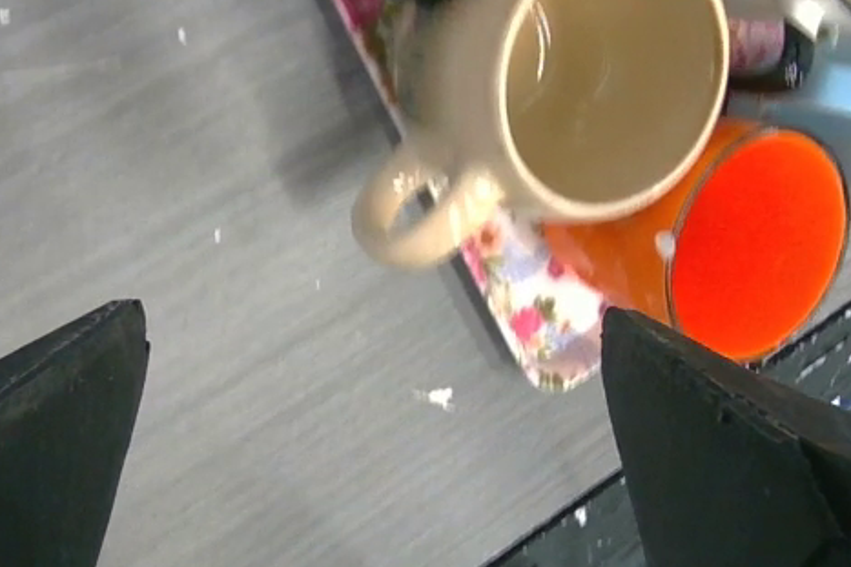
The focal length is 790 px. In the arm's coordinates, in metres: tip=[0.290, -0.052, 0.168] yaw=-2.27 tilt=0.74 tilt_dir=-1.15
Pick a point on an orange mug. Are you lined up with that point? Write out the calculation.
Orange mug: pixel (720, 261)
Spot straight below the gripper: (221, 185)
Gap right in the image ≈ 0.156 m
Gap up in the image ≈ -0.022 m
Image right, in the arm's axes = (cos(yaw), sin(yaw)) = (cos(-2.27), sin(-2.27)) = (-0.644, -0.765)
Image up, in the arm's axes = (-sin(yaw), cos(yaw)) = (0.765, -0.644)
Move = gap right × image right + gap up × image up = 0.156 × (-0.644, -0.765) + (-0.022) × (0.765, -0.644) = (-0.117, -0.105) m
New position = tip + move = (0.290, -0.052) + (-0.117, -0.105) = (0.173, -0.157) m
Length of the move = √((-0.117)² + (-0.105)²) = 0.157 m
Lined up (within 0.02 m)? 0.157 ≥ 0.02, so no
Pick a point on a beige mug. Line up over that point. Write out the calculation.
Beige mug: pixel (563, 64)
Spot straight below the gripper: (221, 185)
Gap right in the image ≈ 0.125 m
Gap up in the image ≈ 0.045 m
Image right, in the arm's axes = (cos(yaw), sin(yaw)) = (cos(-2.27), sin(-2.27)) = (-0.644, -0.765)
Image up, in the arm's axes = (-sin(yaw), cos(yaw)) = (0.765, -0.644)
Move = gap right × image right + gap up × image up = 0.125 × (-0.644, -0.765) + 0.045 × (0.765, -0.644) = (-0.046, -0.125) m
New position = tip + move = (0.290, -0.052) + (-0.046, -0.125) = (0.244, -0.177) m
Length of the move = √((-0.046)² + (-0.125)²) = 0.133 m
Lined up to begin with (within 0.02 m)? 0.133 ≥ 0.02, so no
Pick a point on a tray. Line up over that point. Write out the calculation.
Tray: pixel (542, 303)
Spot straight below the gripper: (221, 185)
Gap right in the image ≈ 0.143 m
Gap up in the image ≈ -0.063 m
Image right, in the arm's axes = (cos(yaw), sin(yaw)) = (cos(-2.27), sin(-2.27)) = (-0.644, -0.765)
Image up, in the arm's axes = (-sin(yaw), cos(yaw)) = (0.765, -0.644)
Move = gap right × image right + gap up × image up = 0.143 × (-0.644, -0.765) + (-0.063) × (0.765, -0.644) = (-0.140, -0.069) m
New position = tip + move = (0.290, -0.052) + (-0.140, -0.069) = (0.150, -0.121) m
Length of the move = √((-0.140)² + (-0.069)²) = 0.156 m
Lined up to begin with (within 0.02 m)? 0.156 ≥ 0.02, so no
